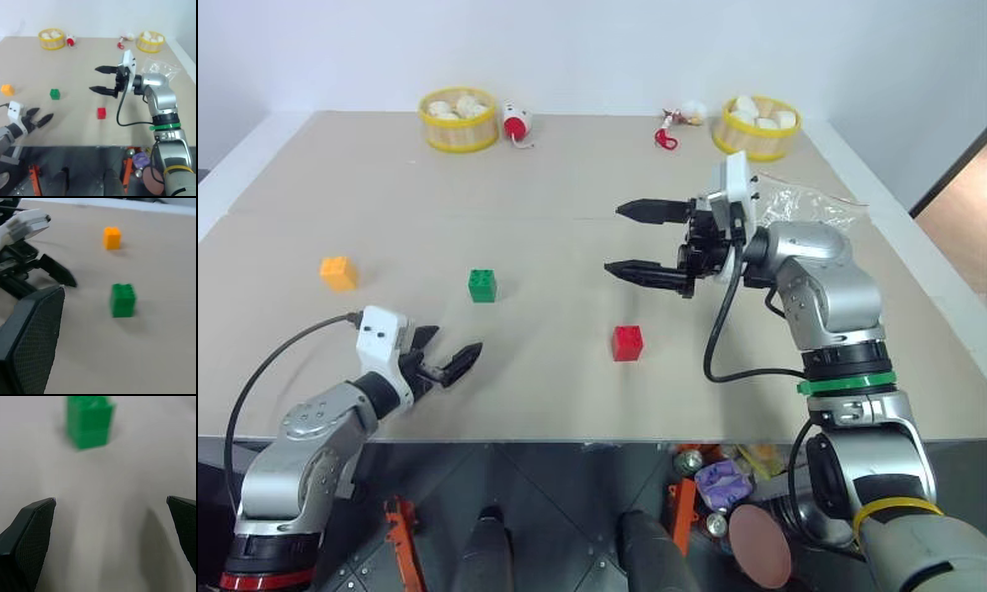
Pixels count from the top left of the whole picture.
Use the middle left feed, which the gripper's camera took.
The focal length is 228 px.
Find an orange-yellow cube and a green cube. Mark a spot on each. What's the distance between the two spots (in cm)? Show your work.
Orange-yellow cube: pixel (112, 237), depth ≈ 47.0 cm
Green cube: pixel (122, 300), depth ≈ 30.3 cm
Difference across the image ≈ 10.8 cm
Depth difference = 47.0 - 30.3 = 16.7 cm
Straight-line distance = √(difference across the image² + depth difference²) = √(10.8² + 16.7²) = 19.9 cm
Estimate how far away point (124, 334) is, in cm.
29.7
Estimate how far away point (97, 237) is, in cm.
52.4
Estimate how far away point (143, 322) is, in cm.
32.1
